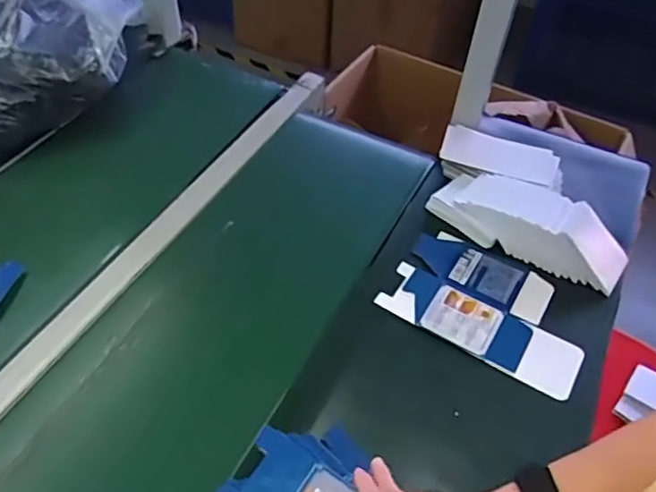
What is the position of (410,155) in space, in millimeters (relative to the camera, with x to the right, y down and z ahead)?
(130, -143, 927)

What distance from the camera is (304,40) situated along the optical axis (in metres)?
2.07

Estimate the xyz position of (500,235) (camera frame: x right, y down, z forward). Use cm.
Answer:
(22.5, -1.3, 76.8)

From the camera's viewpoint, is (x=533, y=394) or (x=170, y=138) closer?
(x=533, y=394)

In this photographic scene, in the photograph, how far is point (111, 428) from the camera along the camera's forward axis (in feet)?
2.14

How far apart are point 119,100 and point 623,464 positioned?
36.67 inches

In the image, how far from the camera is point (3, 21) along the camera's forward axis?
2.617 feet

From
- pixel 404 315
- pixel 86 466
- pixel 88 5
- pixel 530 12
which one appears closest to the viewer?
pixel 86 466

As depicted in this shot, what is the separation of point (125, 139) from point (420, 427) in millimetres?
724

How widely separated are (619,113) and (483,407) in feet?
5.86

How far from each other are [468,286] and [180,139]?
24.95 inches

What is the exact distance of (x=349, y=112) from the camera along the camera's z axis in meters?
1.44

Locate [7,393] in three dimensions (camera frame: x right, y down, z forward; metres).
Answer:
(-0.345, 0.158, 0.623)

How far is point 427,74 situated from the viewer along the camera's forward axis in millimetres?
1424

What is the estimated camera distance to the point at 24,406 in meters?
0.62

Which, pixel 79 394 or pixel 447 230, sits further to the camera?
pixel 447 230

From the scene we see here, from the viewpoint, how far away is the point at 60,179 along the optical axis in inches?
37.07

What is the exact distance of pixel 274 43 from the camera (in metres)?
2.10

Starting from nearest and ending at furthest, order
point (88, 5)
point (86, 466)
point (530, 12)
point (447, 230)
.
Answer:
point (86, 466) → point (447, 230) → point (88, 5) → point (530, 12)

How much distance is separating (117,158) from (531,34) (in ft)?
4.89

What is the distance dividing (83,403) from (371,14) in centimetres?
165.6

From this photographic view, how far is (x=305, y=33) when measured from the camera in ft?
6.70
